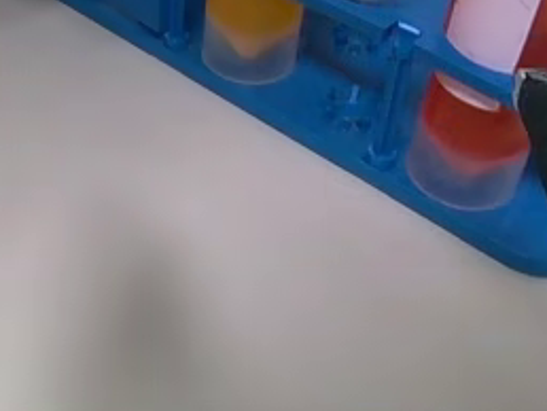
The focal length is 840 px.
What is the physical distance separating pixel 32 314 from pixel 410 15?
0.109 meters

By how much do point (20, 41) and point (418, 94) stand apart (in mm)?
120

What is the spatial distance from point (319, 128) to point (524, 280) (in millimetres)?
63

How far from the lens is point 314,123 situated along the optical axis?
0.748 ft

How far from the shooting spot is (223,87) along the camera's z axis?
23.6 centimetres

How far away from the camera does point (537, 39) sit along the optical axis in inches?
7.00

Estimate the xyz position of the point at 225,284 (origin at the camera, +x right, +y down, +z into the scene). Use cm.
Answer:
(-1.1, 1.8, 19.3)

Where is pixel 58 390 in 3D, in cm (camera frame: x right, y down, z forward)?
(-4.2, 3.6, 16.6)

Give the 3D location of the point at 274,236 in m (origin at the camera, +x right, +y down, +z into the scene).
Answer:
(0.000, 0.007, 0.206)

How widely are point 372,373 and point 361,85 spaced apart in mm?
90

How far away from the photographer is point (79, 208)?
203 millimetres

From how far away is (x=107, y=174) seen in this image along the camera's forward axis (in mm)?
213

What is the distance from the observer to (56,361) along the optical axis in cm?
17.1

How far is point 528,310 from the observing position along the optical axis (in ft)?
0.658

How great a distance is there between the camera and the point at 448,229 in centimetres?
21.5

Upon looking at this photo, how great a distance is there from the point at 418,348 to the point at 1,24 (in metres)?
0.158

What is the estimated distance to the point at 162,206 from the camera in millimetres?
208

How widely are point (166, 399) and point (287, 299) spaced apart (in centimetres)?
3.7
